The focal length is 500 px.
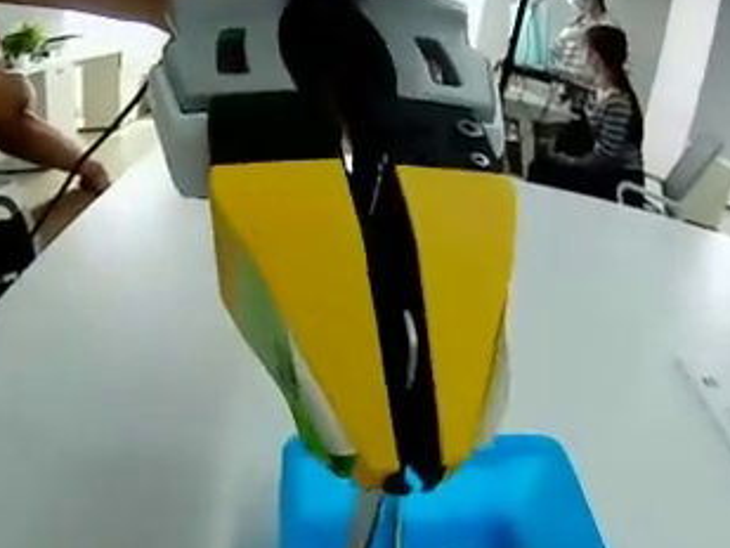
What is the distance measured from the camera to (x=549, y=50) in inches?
66.11

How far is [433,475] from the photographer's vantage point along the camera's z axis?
0.190 ft

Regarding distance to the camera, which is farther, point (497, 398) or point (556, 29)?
point (556, 29)

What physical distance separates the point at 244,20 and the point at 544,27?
6.232ft

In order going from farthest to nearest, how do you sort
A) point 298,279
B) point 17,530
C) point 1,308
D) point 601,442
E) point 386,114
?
1. point 1,308
2. point 601,442
3. point 17,530
4. point 386,114
5. point 298,279

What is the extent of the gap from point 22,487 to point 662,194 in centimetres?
223.9

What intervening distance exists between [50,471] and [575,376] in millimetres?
339

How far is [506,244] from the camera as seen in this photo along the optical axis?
7.5 cm

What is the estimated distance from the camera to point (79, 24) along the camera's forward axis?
3476 mm

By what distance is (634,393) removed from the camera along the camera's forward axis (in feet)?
1.06

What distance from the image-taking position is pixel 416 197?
7.7 centimetres

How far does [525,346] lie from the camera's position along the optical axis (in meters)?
0.36

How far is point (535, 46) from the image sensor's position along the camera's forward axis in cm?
168.2

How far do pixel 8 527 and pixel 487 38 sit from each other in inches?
172.36

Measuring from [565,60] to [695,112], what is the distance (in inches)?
94.53

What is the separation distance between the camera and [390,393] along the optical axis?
6.3 centimetres

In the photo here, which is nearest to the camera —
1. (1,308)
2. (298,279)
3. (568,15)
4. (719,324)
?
(298,279)

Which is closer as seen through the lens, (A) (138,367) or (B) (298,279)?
(B) (298,279)

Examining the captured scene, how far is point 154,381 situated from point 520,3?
74.59 inches

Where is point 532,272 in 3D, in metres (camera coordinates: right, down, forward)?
(0.163, -0.004, 0.470)

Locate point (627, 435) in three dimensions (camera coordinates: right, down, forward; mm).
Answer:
(172, 100, 281)

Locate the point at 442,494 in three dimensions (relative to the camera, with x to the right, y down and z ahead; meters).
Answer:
(0.035, 0.098, 0.206)

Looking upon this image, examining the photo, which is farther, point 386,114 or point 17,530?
point 17,530
